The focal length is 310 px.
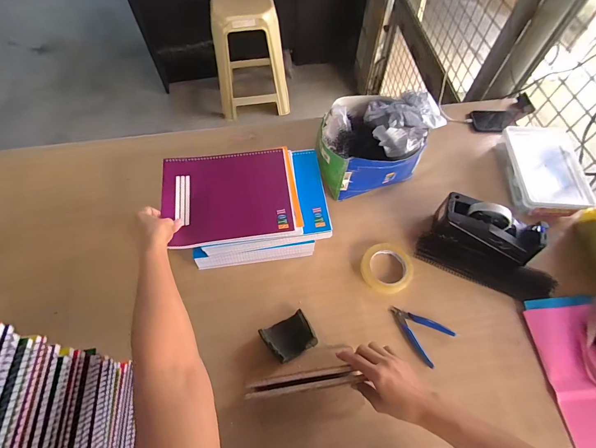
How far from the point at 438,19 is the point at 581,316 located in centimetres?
125.4

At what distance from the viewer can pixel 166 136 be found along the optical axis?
3.242 ft

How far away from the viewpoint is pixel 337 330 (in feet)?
2.072

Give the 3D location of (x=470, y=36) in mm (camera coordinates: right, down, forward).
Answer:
(618, -671, 1114)

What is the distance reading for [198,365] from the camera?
0.346 metres

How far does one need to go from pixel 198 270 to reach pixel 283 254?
0.188 metres

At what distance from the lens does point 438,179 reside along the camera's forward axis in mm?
814

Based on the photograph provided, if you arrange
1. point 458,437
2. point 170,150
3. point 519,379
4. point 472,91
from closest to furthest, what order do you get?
point 458,437 → point 519,379 → point 170,150 → point 472,91

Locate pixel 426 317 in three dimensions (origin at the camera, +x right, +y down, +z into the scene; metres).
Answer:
(0.267, 0.193, 0.645)

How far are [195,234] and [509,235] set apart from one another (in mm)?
646

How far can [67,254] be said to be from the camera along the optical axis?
634 mm

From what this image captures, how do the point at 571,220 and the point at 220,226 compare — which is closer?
the point at 220,226

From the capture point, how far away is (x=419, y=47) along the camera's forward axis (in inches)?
60.14

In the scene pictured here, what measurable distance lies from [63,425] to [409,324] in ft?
1.847

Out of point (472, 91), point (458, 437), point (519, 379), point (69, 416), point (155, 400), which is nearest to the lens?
point (155, 400)

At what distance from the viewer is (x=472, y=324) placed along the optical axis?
0.640 metres

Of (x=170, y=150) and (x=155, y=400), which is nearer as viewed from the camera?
(x=155, y=400)

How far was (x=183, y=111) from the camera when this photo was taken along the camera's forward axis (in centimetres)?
239.8

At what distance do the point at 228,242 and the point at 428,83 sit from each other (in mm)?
1351

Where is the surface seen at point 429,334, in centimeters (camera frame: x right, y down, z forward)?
(26.4, 22.2, 62.5)

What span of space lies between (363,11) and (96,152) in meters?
2.094

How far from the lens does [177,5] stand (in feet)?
7.196
